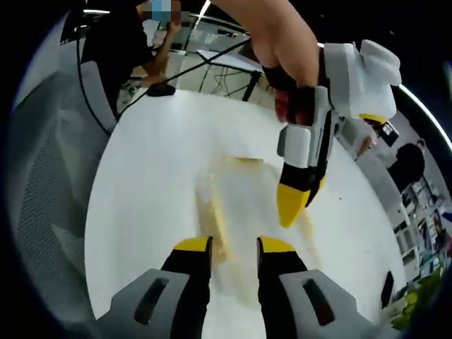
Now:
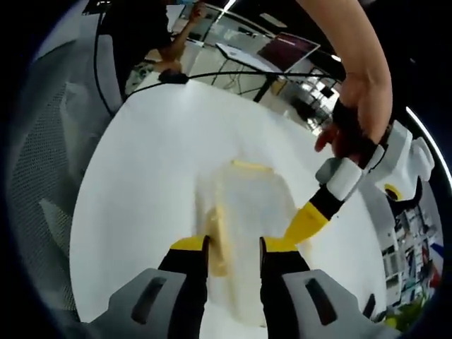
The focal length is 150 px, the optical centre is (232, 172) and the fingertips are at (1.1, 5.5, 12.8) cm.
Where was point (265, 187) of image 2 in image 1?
[257, 178]
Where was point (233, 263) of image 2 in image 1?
[233, 249]
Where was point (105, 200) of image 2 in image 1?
[112, 212]
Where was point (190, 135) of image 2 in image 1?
[183, 141]
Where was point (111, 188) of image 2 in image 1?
[115, 201]
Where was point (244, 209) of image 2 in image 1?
[239, 201]
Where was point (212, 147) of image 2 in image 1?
[204, 149]
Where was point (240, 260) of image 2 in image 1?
[241, 248]
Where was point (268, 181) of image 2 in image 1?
[259, 172]
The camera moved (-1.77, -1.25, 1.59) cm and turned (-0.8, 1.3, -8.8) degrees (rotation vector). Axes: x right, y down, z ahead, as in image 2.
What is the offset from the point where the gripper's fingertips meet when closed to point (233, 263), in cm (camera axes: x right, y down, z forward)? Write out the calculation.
Match in image 1: (233, 249)
Lens distortion: too large to triangulate
Depth by eye: about 17.0 cm
Right of the camera: about 0.1 cm
Down from the camera: about 11.9 cm
From the fingertips = (right, down, depth) - fingertips = (0.1, 11.9, 17.0) - (1.1, 5.5, 12.8) = (-1.0, 6.4, 4.2) cm
Would closing now pinch that exact spot? no
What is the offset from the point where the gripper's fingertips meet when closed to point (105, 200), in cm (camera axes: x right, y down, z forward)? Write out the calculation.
Match in image 1: (112, 212)
Lens distortion: too large to triangulate
Depth by eye: about 13.5 cm
Right of the camera: about -15.9 cm
Down from the camera: about 3.5 cm
From the fingertips = (right, down, depth) - fingertips = (-15.9, 3.5, 13.5) - (1.1, 5.5, 12.8) = (-17.0, -2.0, 0.7) cm
Would closing now pinch that exact spot? no
